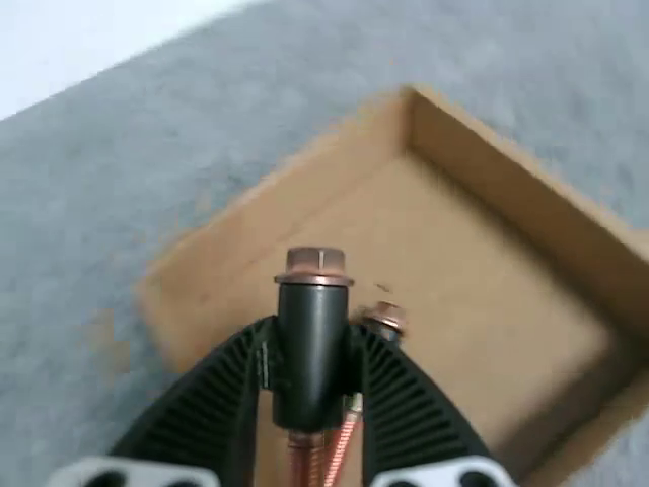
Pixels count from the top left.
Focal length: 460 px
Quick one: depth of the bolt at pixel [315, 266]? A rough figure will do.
about 12 cm

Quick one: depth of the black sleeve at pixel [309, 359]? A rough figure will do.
about 11 cm

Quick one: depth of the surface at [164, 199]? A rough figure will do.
about 26 cm

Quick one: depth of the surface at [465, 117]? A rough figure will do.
about 19 cm

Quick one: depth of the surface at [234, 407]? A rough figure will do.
about 9 cm

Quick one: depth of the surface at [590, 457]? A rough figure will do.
about 13 cm

